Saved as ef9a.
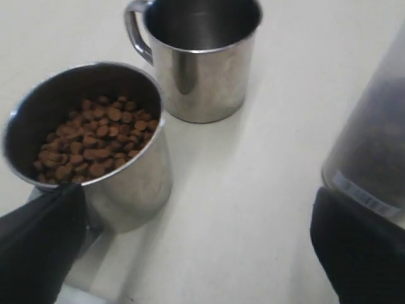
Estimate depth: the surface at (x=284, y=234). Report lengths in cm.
11.3 centimetres.
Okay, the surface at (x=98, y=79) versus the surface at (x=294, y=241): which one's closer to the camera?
The surface at (x=294, y=241).
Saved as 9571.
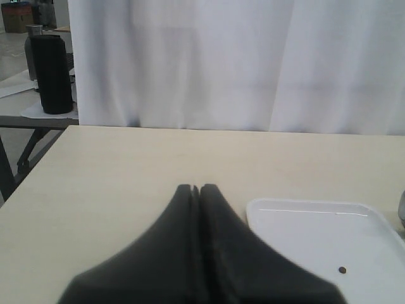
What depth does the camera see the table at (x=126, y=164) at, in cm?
52.4 centimetres.
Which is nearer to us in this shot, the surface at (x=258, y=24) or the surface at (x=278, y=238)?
The surface at (x=278, y=238).
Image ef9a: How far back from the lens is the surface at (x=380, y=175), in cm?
15.8 centimetres.
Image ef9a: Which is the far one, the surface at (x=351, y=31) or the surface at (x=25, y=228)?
The surface at (x=351, y=31).
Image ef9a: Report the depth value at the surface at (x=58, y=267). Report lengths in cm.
7.3 centimetres.
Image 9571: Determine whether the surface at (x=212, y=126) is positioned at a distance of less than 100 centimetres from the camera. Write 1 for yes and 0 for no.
1
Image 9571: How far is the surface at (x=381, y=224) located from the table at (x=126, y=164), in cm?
38.6 centimetres.
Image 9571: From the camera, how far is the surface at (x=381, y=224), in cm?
41.8 centimetres.
